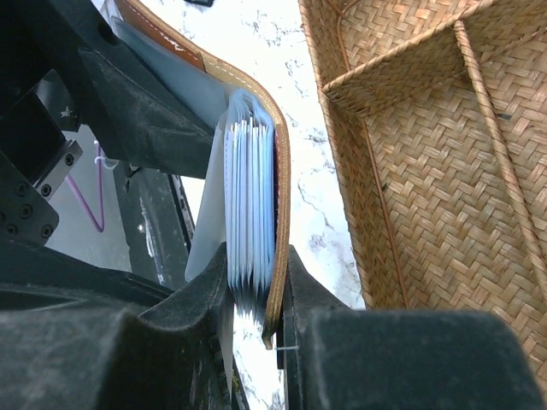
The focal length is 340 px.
Input: Please give distance of the surface at (474, 378) from the surface at (449, 111). [mm] Roughly is fine. Don't use digits.
Output: Two hundred thirty-three millimetres.
Input: what depth is the leather cover located at (281, 171) at
[mm] Roughly is fine. Don't use digits.
Output: Ninety-seven millimetres.
Input: I'd like to know which is nearer the camera: the surface at (294, 301) or the surface at (388, 73).
Output: The surface at (294, 301).
Input: Checking: how far is the surface at (449, 111) from my camera right now? [mm] Roughly is fine. Don't use digits.
Output: Two hundred twenty-five millimetres.
Input: Please determine how far apart the leather cover located at (281, 171) and the surface at (294, 301) are. [mm] Roughly is fine. Don't use digits.
Output: Thirty-six millimetres.
